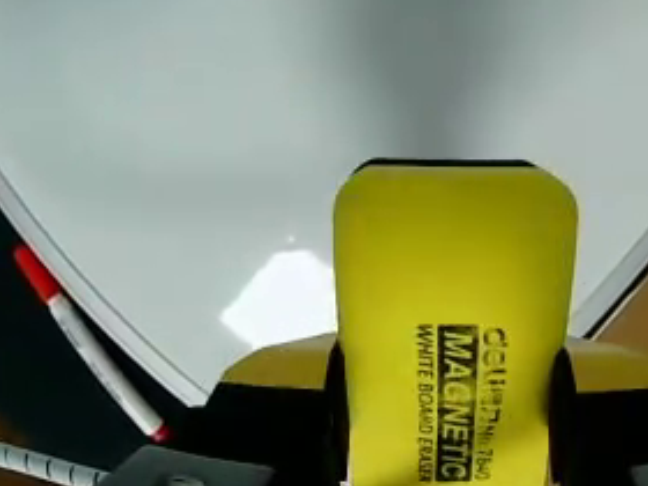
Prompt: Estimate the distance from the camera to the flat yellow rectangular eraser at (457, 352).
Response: 3.5 in

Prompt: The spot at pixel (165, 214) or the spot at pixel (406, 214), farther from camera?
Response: the spot at pixel (165, 214)

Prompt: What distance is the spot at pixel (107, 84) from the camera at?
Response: 9.6 in

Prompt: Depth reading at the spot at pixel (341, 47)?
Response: 9.2 in

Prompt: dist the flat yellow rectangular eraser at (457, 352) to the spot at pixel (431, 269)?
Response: 0.7 in

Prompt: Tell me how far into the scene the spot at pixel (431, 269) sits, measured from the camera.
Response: 3.4 in

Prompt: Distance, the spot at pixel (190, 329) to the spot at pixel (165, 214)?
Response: 2.6 in

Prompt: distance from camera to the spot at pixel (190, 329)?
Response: 10.9 in

